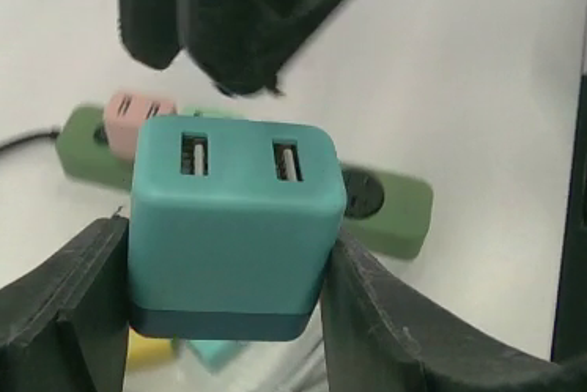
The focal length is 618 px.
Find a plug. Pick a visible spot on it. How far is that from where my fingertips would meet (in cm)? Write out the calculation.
Where the fingertips would meet: at (236, 230), depth ≈ 15.0 cm
Plug: at (233, 229), depth ≈ 11.1 cm
Ahead = object depth - fingertip depth = 11.1 - 15.0 = -3.9 cm
Right of the fingertips ≈ 0.1 cm
Down from the fingertips ≈ -0.4 cm
Distance = sqrt(ahead^2 + right^2 + down^2) = sqrt((-3.9)^2 + 0.1^2 + (-0.4)^2) = 3.9 cm
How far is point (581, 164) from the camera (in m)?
0.433
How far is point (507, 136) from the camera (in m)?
0.451
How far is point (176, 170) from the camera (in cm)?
11.0
